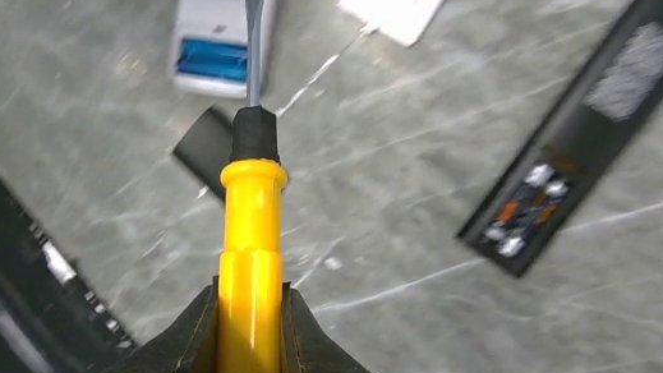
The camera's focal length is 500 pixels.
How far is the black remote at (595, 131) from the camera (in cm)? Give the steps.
Actual size ≈ 3.8 cm
Opposite edges: (556, 102), (621, 151)
Size in pixels = √((621 − 556)² + (151 − 102)²) = 81 px
Distance from the camera = focal length × actual size ÷ size in pixels = 500 × 3.8 ÷ 81 = 23.5 cm
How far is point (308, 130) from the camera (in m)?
0.29
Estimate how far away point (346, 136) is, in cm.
28.2
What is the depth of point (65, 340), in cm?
34.4
